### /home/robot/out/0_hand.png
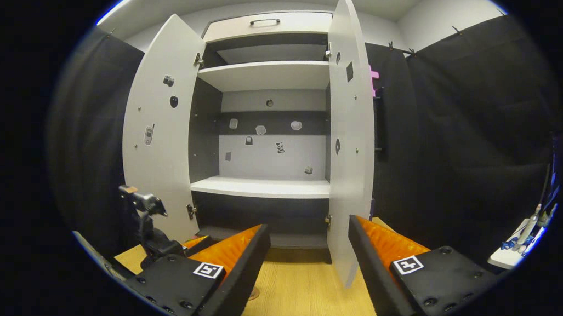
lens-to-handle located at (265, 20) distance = 0.461 m
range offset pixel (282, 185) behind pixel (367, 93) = 0.422 m
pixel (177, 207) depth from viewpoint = 0.457 m
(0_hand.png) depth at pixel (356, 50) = 0.236 m
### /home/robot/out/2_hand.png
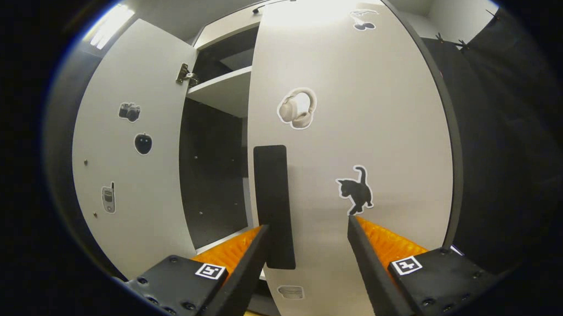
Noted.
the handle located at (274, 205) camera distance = 0.169 m
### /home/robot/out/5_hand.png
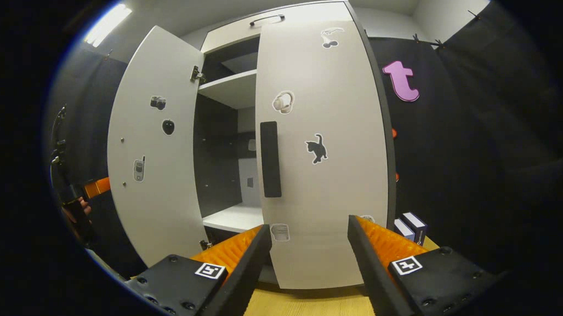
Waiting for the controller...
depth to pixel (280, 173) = 0.342 m
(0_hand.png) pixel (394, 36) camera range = 1.230 m
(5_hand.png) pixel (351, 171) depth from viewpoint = 0.301 m
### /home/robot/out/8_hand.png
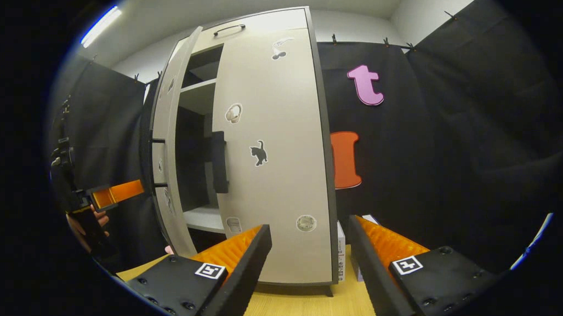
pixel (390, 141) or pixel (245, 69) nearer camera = pixel (245, 69)
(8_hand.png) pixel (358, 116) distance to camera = 0.794 m
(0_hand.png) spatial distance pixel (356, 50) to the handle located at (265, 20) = 0.471 m
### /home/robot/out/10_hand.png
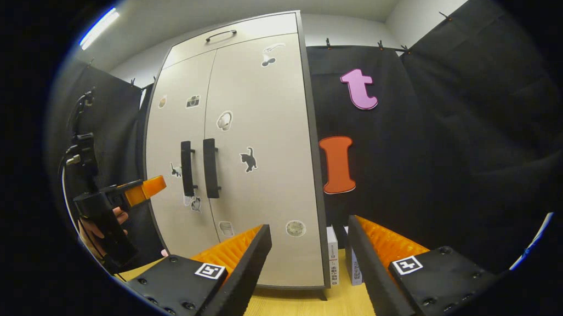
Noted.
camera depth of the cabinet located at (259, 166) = 0.359 m
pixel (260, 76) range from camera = 0.376 m
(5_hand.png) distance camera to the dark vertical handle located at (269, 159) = 0.317 m
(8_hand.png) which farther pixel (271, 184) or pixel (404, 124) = pixel (404, 124)
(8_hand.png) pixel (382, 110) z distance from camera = 0.775 m
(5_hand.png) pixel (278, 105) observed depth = 0.346 m
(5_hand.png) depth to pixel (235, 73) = 0.676 m
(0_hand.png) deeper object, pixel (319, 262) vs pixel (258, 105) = pixel (258, 105)
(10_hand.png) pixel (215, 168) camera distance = 0.348 m
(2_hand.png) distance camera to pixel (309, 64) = 0.198 m
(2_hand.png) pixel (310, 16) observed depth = 0.207 m
